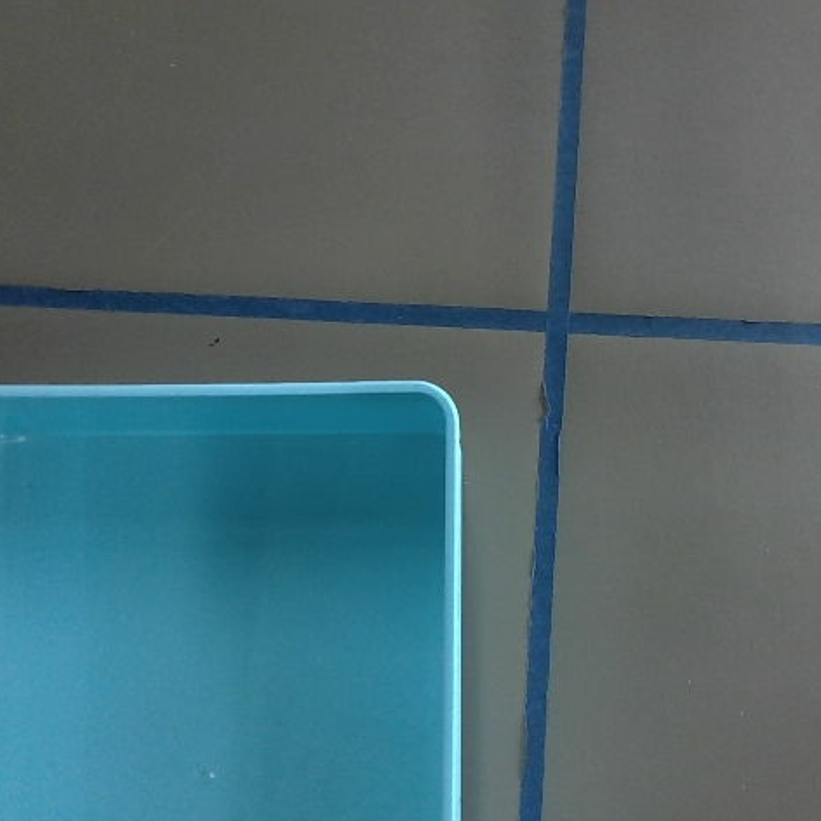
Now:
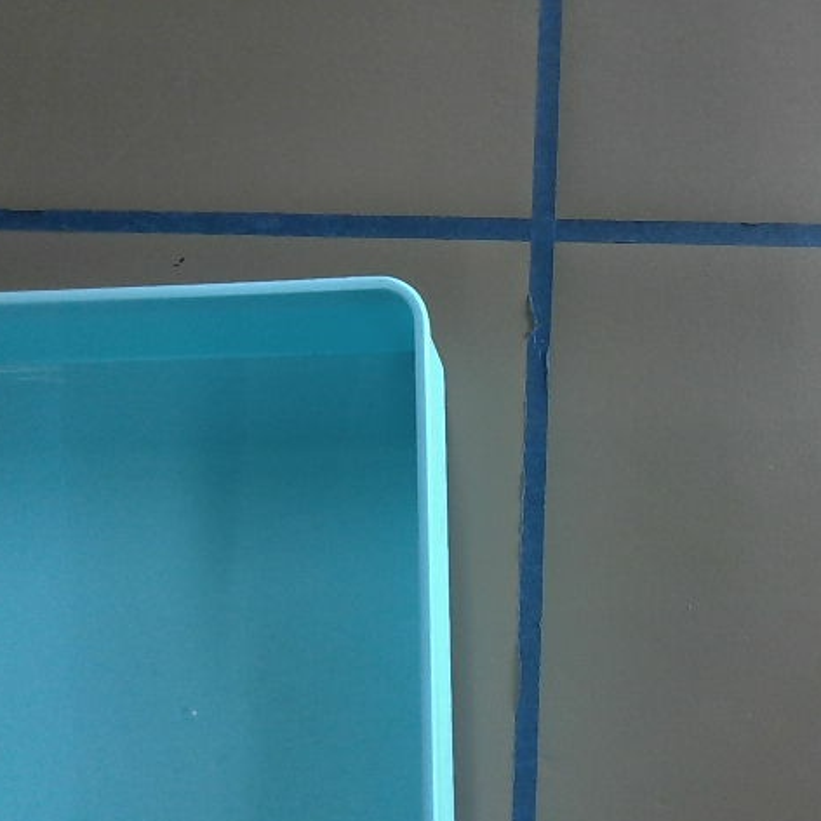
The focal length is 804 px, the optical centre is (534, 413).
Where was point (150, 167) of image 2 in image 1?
[191, 253]
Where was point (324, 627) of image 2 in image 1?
[340, 694]
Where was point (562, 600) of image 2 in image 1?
[568, 674]
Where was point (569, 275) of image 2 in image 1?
[581, 365]
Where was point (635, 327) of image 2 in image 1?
[642, 415]
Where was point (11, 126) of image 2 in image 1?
[60, 210]
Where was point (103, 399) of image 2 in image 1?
[137, 470]
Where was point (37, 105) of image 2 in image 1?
[86, 191]
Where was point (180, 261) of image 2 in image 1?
[215, 342]
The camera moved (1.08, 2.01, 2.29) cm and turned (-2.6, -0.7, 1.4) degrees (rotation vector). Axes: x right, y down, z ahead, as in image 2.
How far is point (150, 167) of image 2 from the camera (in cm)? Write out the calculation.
Same point in image 1: (191, 253)
Lens distortion: small
Corrected for the turn = (191, 253) rotated by (2.6, 0.7, -1.4) degrees = (195, 224)
Shift in y = 224 − 167 = 57 px
Pixels from centre = 224 − 413 = -189 px
Depth = (focal length × move down − pixels from centre × move ahead) ÷ shift = (804 × 2.01 − (-189) × 2.29) ÷ 57 = (1616.04 − (-432.81)) ÷ 57 = 2048.85 ÷ 57 = 35.9 cm
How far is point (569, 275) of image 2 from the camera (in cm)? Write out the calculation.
Same point in image 1: (581, 365)
Lens distortion: small
Corrected for the turn = (581, 365) rotated by (2.6, 0.7, -1.4) degrees = (589, 327)
Shift in y = 327 − 275 = 52 px
Pixels from centre = 327 − 413 = -86 px
Depth = (focal length × move down − pixels from centre × move ahead) ÷ shift = (804 × 2.01 − (-86) × 2.29) ÷ 52 = (1616.04 − (-196.94)) ÷ 52 = 1812.98 ÷ 52 = 34.9 cm
